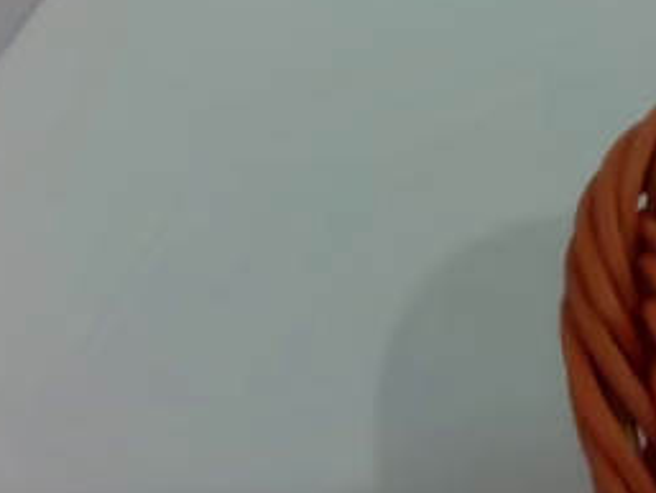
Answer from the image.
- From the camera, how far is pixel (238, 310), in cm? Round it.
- 30 cm from the camera.
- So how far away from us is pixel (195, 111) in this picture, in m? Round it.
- About 0.32 m from the camera.
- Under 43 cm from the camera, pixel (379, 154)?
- Yes.
